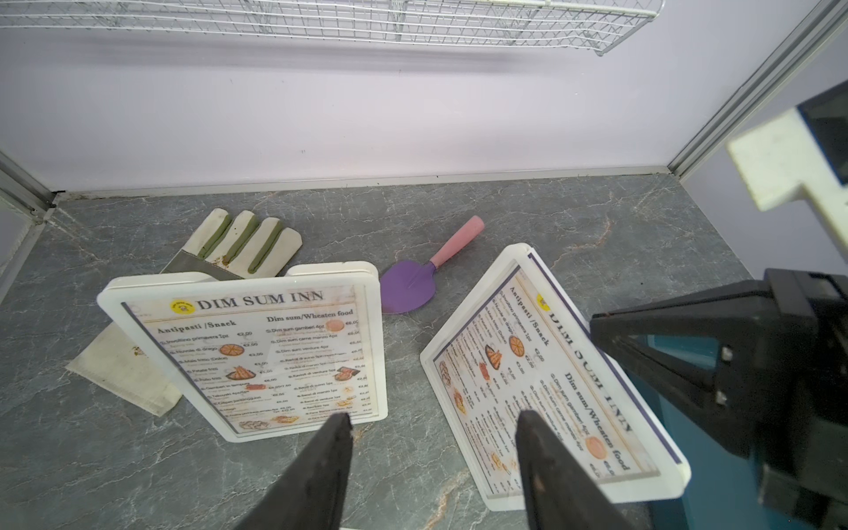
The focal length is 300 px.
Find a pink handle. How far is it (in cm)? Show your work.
Position in the image: (472, 227)
Edge pixels: (434, 264), (481, 219)
Apparent size = sqrt((481 - 434)^2 + (264 - 219)^2) = 65 px
Physical size: about 10.2 cm
Distance = focal length * physical size / apparent size = 300 * 10.2 / 65 = 47.1 cm
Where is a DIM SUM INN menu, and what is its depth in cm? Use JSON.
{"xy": [269, 348], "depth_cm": 23.1}
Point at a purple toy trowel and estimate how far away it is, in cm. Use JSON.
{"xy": [407, 285], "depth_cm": 43.7}
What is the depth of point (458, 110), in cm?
48.4
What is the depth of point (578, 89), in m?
0.495
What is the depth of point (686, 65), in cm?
49.6
